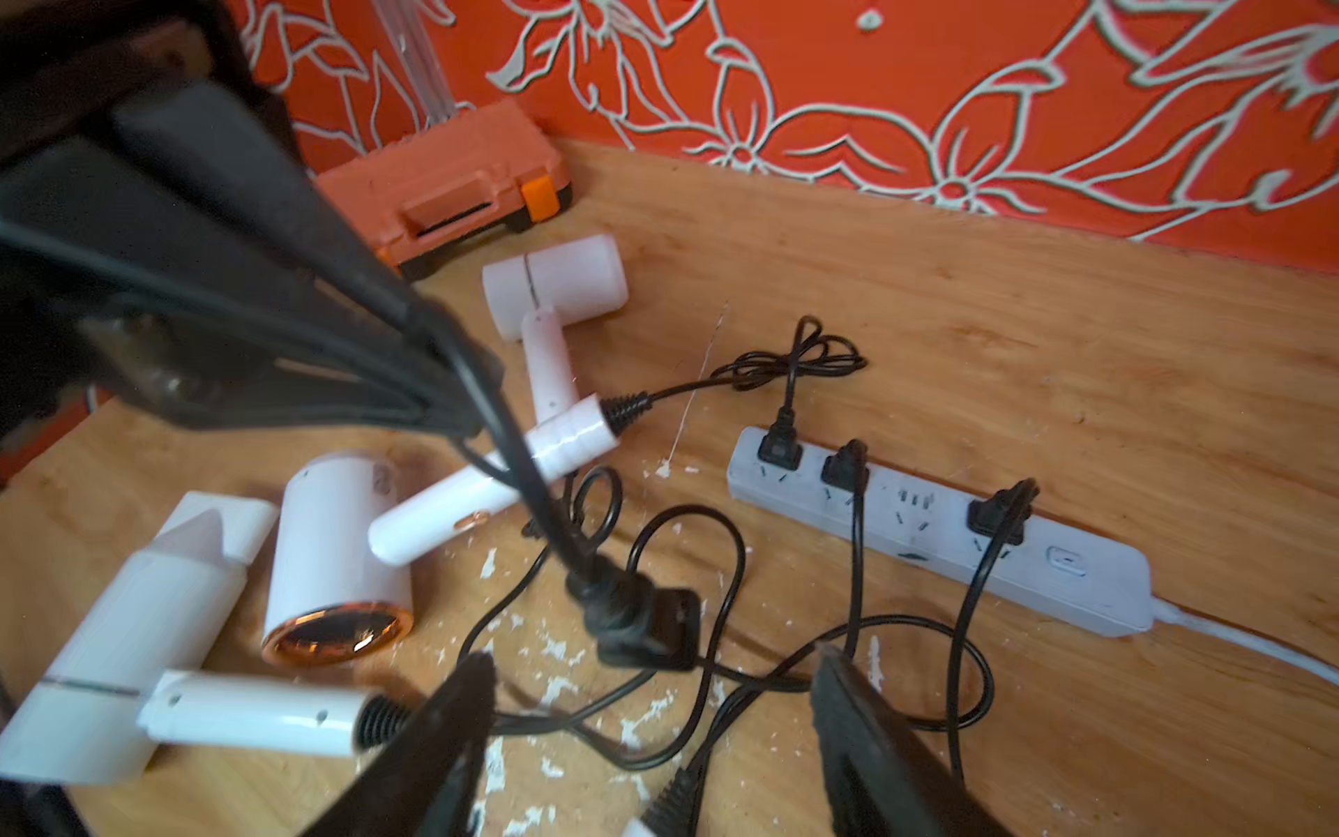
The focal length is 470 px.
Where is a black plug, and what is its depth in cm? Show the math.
Location: (844, 466)
Edges: (840, 488), (856, 440)
Span in pixels = √((856 - 840)² + (488 - 440)²) = 51 px
True span ≈ 3.1 cm
Distance from the camera = focal length · true span / span in pixels = 470 · 3.1 / 51 = 28.6 cm
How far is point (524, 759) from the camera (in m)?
0.270
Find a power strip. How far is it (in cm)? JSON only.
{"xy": [1071, 573], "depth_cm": 25.9}
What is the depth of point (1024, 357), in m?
0.368
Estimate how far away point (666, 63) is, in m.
0.545
